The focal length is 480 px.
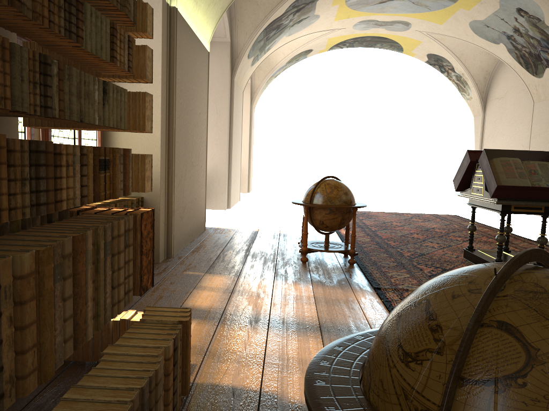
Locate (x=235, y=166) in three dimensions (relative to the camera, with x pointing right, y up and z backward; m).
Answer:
(-1.37, 1.73, -16.78)

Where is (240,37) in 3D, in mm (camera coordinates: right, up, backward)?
(-1037, 5494, -14707)

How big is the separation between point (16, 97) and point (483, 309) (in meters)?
1.81

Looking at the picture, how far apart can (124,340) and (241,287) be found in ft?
11.2

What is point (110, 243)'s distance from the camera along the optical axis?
2.73 m

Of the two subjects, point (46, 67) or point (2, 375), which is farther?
point (46, 67)

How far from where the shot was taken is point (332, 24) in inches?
754

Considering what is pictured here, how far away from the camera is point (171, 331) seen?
3024 mm

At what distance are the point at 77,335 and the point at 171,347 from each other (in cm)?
61

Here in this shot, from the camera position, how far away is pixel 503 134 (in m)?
20.6

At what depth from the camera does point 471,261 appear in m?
8.27

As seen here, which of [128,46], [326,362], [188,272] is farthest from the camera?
[188,272]

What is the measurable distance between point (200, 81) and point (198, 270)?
4467 millimetres

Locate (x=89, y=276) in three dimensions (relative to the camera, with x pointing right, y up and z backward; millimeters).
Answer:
(-957, -321, -2455)

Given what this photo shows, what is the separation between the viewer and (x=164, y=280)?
6392 mm

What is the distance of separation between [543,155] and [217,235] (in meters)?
6.29

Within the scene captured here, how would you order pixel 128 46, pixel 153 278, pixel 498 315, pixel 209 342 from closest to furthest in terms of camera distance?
pixel 498 315
pixel 128 46
pixel 153 278
pixel 209 342

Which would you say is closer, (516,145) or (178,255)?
(178,255)

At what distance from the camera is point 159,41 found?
7055mm

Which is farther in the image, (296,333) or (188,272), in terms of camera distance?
(188,272)

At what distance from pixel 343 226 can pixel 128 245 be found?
5333 millimetres

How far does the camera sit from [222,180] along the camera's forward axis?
1515 cm

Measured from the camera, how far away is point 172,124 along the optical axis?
7605 millimetres
